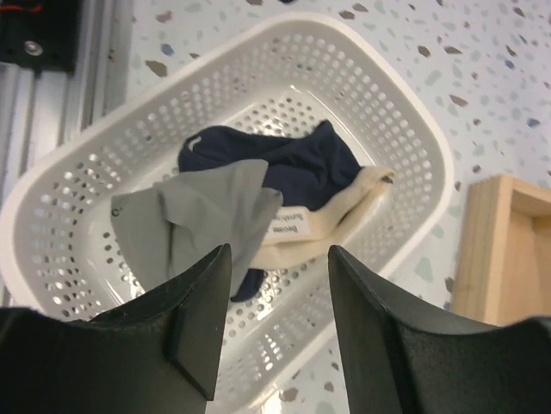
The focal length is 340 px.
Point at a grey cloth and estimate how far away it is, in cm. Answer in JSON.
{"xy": [169, 223], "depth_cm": 29.0}
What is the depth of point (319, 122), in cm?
35.7
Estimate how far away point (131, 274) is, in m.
0.32
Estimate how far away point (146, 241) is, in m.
0.30
